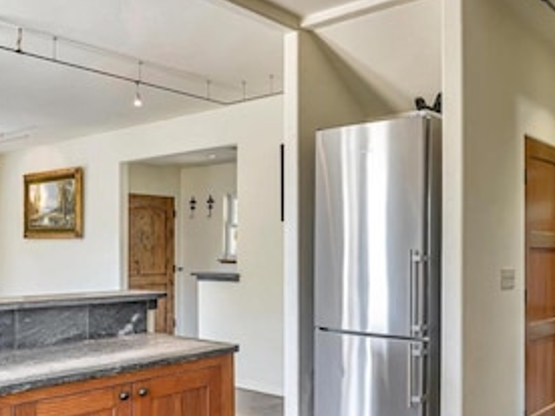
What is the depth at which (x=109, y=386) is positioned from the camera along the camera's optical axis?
80.7 inches

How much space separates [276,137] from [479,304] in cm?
287

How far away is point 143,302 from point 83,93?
3448 millimetres

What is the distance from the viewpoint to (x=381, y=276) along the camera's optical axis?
133 inches

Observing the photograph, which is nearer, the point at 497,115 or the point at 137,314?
the point at 137,314

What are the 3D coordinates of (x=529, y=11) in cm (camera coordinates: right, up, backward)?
(150, 116, -366)

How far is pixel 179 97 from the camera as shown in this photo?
5882mm

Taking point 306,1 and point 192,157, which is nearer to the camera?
point 306,1

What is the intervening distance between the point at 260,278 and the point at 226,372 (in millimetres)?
3402

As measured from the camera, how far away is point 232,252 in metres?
7.17

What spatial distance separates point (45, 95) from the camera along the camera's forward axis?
587cm

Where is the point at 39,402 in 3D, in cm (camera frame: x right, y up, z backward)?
(-71, -59, -189)

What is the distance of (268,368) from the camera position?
5.72 metres

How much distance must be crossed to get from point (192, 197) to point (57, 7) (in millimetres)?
4221

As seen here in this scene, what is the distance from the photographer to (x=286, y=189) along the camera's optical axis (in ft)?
12.7

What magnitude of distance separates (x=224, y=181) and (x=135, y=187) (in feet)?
3.60

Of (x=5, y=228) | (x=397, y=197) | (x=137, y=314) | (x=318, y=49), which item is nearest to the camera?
(x=137, y=314)

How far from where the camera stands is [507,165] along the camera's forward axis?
360 cm

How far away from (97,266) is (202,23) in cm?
418

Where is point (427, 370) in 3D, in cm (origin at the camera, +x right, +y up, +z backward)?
(81, -88, -319)

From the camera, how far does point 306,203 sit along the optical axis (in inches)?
153

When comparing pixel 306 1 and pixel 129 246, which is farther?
pixel 129 246

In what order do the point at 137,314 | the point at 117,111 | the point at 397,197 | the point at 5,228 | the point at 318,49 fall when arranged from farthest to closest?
1. the point at 5,228
2. the point at 117,111
3. the point at 318,49
4. the point at 397,197
5. the point at 137,314
